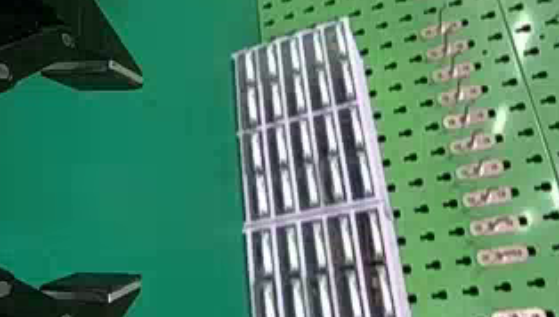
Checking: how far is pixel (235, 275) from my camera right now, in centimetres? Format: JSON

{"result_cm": 56.3}

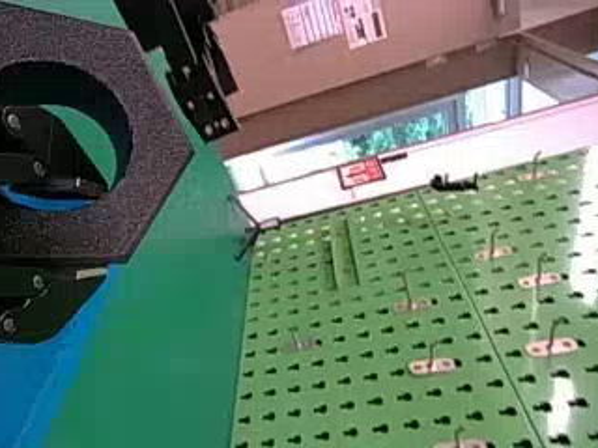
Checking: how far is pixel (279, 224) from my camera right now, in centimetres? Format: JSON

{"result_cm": 114.7}

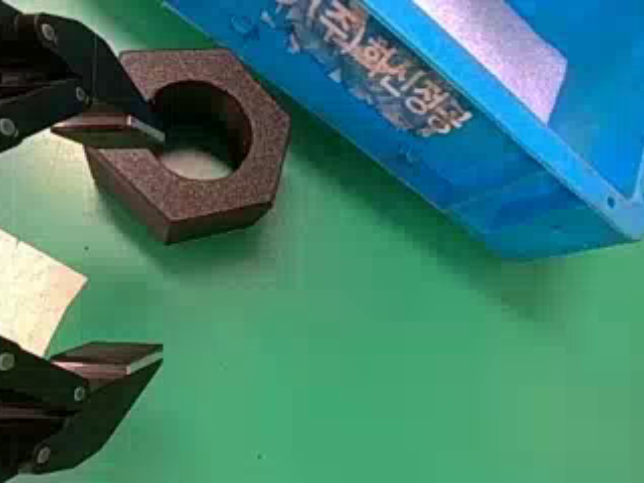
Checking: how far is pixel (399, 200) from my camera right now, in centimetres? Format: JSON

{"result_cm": 30.5}

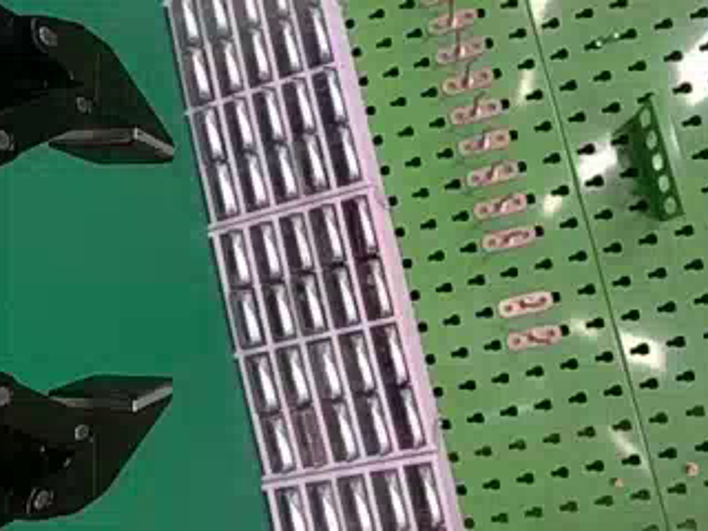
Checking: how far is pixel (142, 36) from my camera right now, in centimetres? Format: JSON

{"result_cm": 59.4}

